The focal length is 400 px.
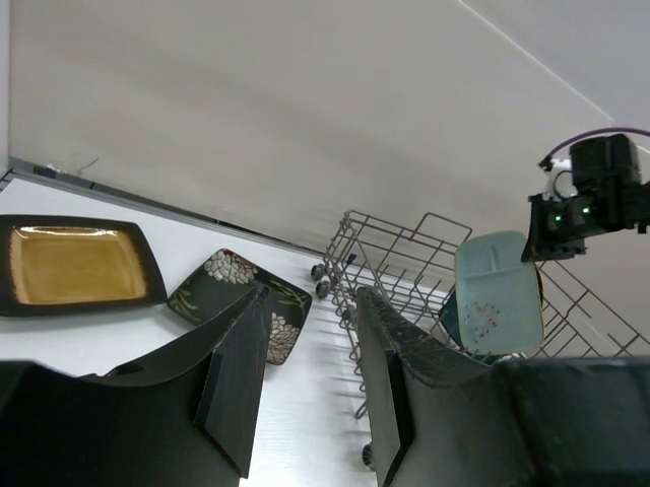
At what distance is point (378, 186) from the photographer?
0.864 meters

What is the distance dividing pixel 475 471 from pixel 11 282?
0.579m

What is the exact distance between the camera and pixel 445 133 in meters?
0.828

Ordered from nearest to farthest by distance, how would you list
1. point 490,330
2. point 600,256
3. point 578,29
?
point 490,330 → point 578,29 → point 600,256

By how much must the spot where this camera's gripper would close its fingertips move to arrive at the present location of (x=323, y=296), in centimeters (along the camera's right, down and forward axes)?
(-0.2, 7.4, 61.2)

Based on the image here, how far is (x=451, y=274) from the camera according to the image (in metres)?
1.056

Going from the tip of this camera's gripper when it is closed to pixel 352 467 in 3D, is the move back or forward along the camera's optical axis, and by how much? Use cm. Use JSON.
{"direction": "forward", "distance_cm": 34.7}

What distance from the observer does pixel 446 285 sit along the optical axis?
1070 millimetres

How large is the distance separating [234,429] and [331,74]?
71.1 centimetres

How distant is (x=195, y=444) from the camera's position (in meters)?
0.069

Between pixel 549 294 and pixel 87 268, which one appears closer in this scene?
pixel 87 268

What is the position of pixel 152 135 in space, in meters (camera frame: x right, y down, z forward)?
(-0.309, -0.201, 0.697)

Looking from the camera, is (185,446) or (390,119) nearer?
(185,446)

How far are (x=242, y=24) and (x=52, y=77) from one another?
30.7 centimetres

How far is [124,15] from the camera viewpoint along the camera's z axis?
588mm

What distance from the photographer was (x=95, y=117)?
65.9 cm

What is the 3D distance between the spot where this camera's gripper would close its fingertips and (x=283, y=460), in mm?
392

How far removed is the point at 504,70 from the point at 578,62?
171 millimetres

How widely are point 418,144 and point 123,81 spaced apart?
21.99 inches

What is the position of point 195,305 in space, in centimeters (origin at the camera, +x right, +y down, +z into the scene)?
(-19.1, 8.2, 57.4)

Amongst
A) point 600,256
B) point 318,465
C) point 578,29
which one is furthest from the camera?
point 600,256

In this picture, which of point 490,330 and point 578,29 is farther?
point 578,29

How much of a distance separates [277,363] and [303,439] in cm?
10.6

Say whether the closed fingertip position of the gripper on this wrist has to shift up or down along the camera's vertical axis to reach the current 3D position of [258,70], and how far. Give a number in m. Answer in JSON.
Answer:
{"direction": "up", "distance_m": 0.322}

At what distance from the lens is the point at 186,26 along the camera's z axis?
0.614 meters

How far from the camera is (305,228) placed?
88.4cm

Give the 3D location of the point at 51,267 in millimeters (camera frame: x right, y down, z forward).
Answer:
(-365, 24, 519)
